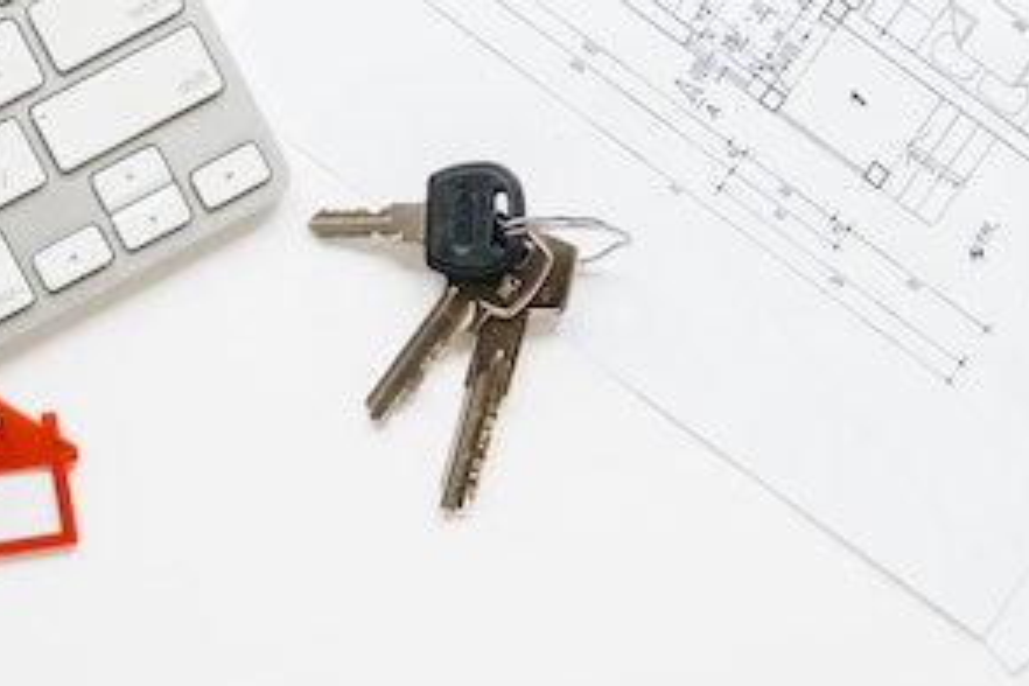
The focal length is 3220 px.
- the bunch of keys, width
A rough figure will do.
- 7 centimeters or so.
- Along whichever side is longest, how long is the silver key at (502, 365)? A rough figure will do.
- Around 6 centimeters, longest side.
- How big is the key ring along its longest side? A rough figure will do.
- close to 3 centimeters
- How far from the camera would you say the bunch of keys is? A rough figure will do.
- The depth is 66 centimeters.
- What is the Euclidean distance between the key ring at (579, 225) and the silver key at (502, 365)? A rough figure will do.
- Somewhere around 3 centimeters.
